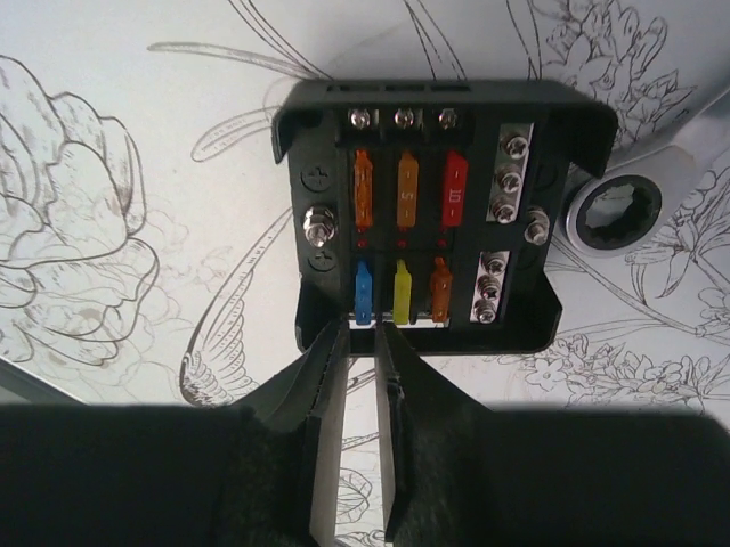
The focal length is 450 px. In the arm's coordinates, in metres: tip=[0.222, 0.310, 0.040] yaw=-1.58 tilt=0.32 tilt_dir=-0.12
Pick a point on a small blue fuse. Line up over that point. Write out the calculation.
Small blue fuse: at (363, 279)
Spot straight below the gripper: (351, 320)
Error right in the image ≈ 0.005 m
Error up in the image ≈ 0.015 m
Image right, in the arm's axes = (cos(yaw), sin(yaw)) = (cos(-1.58), sin(-1.58)) = (-0.009, -1.000)
Image up, in the arm's axes = (-sin(yaw), cos(yaw)) = (1.000, -0.009)
Move = error right · image right + error up · image up = 0.005 · (-0.009, -1.000) + 0.015 · (1.000, -0.009) = (0.015, -0.005) m
Target = tip + move = (0.222, 0.310) + (0.015, -0.005) = (0.237, 0.305) m
Distance to move = √(0.015² + (-0.005)²) = 0.016 m
Lined up before moving (within 0.02 m)? 0.016 < 0.02, so yes
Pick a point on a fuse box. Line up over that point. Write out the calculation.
Fuse box: at (429, 182)
Spot straight below the gripper: (351, 320)
Error right in the image ≈ 0.025 m
Error up in the image ≈ 0.047 m
Image right, in the arm's axes = (cos(yaw), sin(yaw)) = (cos(-1.58), sin(-1.58)) = (-0.009, -1.000)
Image up, in the arm's axes = (-sin(yaw), cos(yaw)) = (1.000, -0.009)
Move = error right · image right + error up · image up = 0.025 · (-0.009, -1.000) + 0.047 · (1.000, -0.009) = (0.047, -0.025) m
Target = tip + move = (0.222, 0.310) + (0.047, -0.025) = (0.269, 0.285) m
Distance to move = √(0.047² + (-0.025)²) = 0.053 m
Lined up before moving (within 0.02 m)? 0.053 ≥ 0.02, so no
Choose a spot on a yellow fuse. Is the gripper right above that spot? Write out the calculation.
Yellow fuse: at (402, 291)
Spot straight below the gripper: (351, 320)
Error right in the image ≈ 0.017 m
Error up in the image ≈ 0.013 m
Image right, in the arm's axes = (cos(yaw), sin(yaw)) = (cos(-1.58), sin(-1.58)) = (-0.009, -1.000)
Image up, in the arm's axes = (-sin(yaw), cos(yaw)) = (1.000, -0.009)
Move = error right · image right + error up · image up = 0.017 · (-0.009, -1.000) + 0.013 · (1.000, -0.009) = (0.013, -0.017) m
Target = tip + move = (0.222, 0.310) + (0.013, -0.017) = (0.235, 0.293) m
Distance to move = √(0.013² + (-0.017)²) = 0.021 m
Lined up (within 0.02 m)? 0.021 ≥ 0.02, so no
